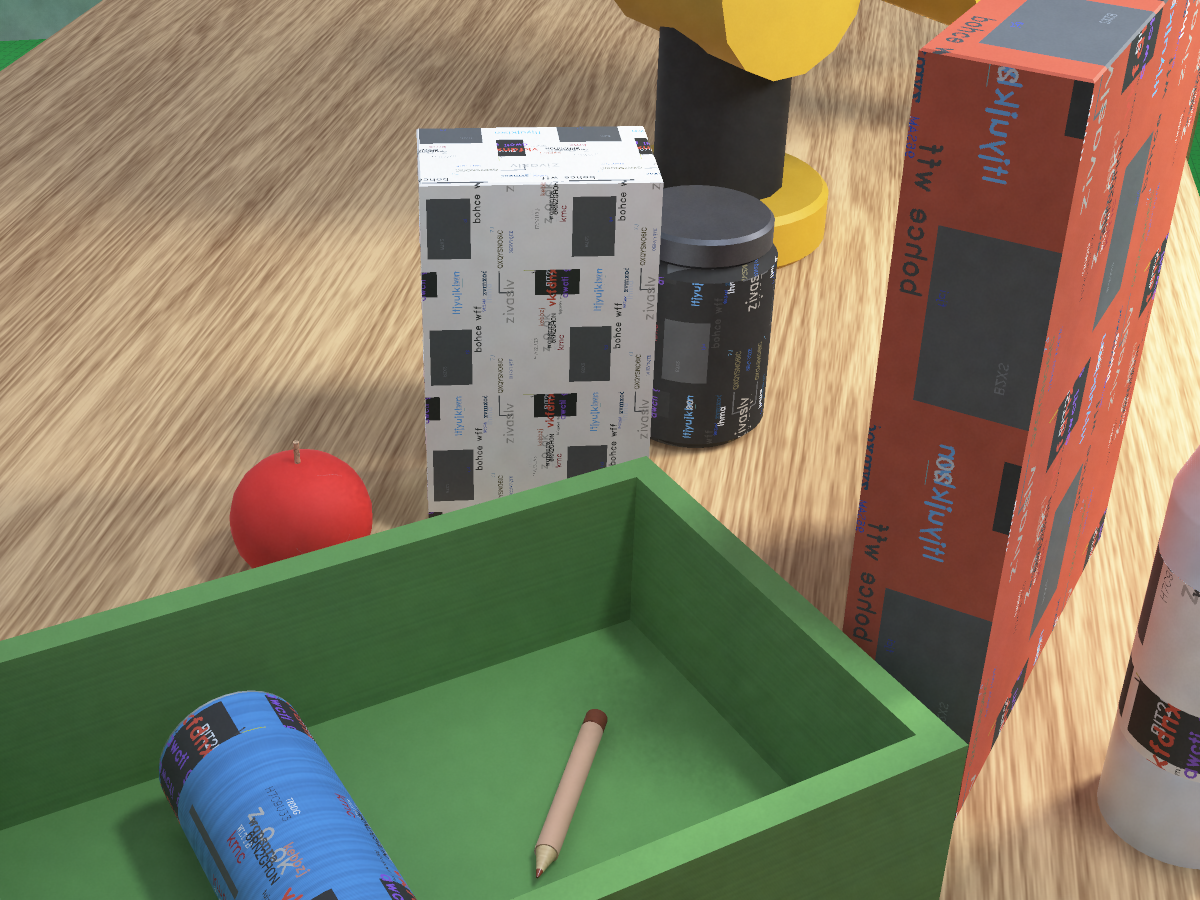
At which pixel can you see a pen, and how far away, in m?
[569, 790], 0.614 m

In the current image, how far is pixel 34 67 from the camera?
1.288 meters

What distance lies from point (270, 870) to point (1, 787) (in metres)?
0.129

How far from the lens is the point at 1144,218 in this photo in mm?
630

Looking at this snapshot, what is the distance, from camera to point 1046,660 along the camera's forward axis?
705 millimetres

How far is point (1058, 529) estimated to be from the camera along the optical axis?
65.3cm

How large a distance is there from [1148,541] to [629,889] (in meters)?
0.392

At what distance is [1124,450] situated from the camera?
33.54 inches

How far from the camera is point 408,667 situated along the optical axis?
0.664 m

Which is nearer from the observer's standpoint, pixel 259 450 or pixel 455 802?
pixel 455 802

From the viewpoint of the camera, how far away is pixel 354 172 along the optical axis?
3.709ft

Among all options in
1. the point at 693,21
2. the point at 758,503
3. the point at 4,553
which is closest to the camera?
the point at 4,553

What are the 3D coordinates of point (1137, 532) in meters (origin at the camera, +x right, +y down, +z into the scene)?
(0.252, 0.039, 0.789)

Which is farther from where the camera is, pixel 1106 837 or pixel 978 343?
pixel 1106 837

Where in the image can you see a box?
[1013, 335]

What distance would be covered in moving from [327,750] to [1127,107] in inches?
14.43

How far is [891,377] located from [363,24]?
3.145ft

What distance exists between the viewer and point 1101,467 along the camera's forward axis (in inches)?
28.24

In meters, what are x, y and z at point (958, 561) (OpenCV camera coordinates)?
(0.121, 0.038, 0.569)
